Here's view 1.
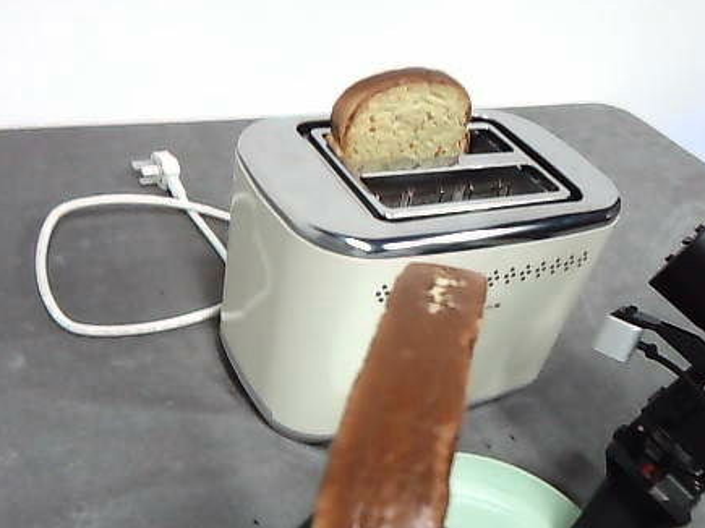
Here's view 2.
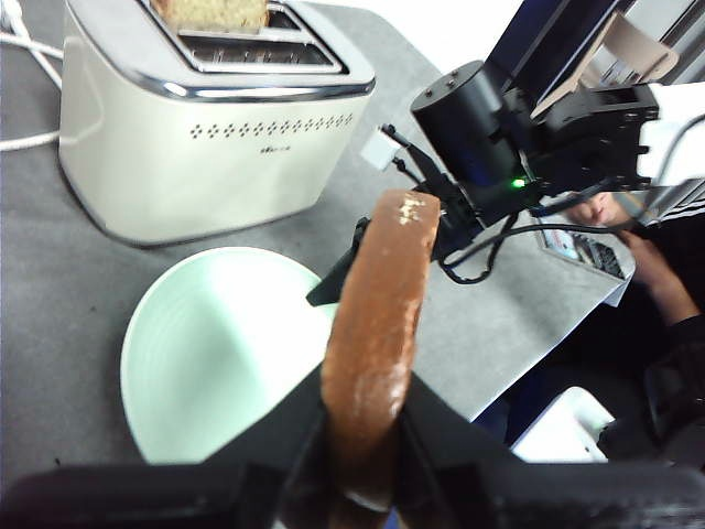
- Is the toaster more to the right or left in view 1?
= right
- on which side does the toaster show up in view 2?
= left
